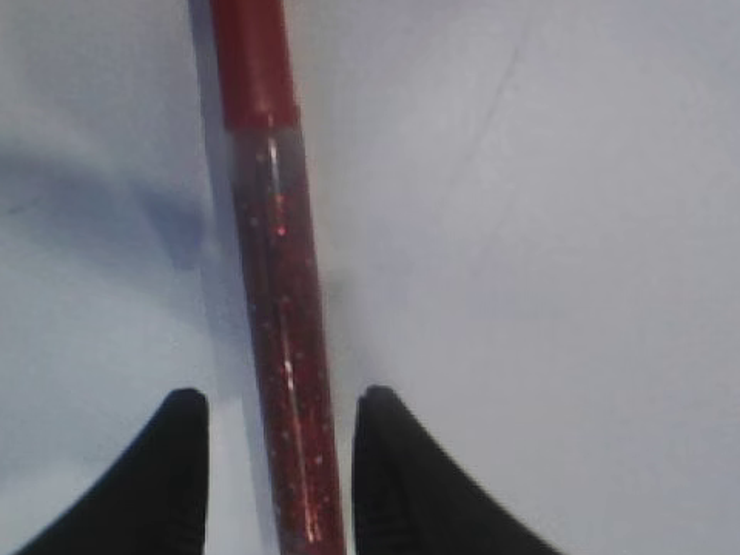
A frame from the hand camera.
**Question:** Along the direction of approach, how far does the red glue located at (273, 252) lie ahead of the tips?
**Answer:** 2.6 cm

**Question:** How far is the red glue located at (273, 252) displaced vertically from the end effector's aim, in the end effector frame?
**Answer:** Up by 2.2 cm

